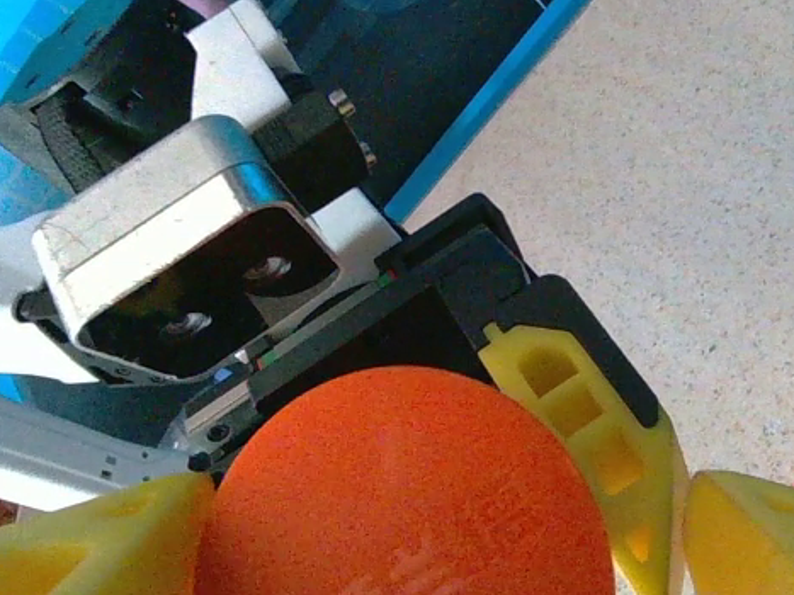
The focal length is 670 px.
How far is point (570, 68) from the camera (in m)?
0.688
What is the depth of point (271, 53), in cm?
13.0
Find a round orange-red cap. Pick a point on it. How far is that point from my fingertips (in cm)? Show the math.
Where the fingertips would meet: at (451, 505), depth ≈ 9.3 cm
Round orange-red cap: at (402, 515), depth ≈ 7.7 cm
Ahead = object depth − fingertip depth = 7.7 − 9.3 = -1.6 cm
Right of the fingertips ≈ -0.6 cm
Down from the fingertips ≈ -0.5 cm
Distance = √(ahead² + right² + down²) = √((-1.6)² + (-0.6)² + (-0.5)²) = 1.8 cm
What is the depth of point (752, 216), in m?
0.454
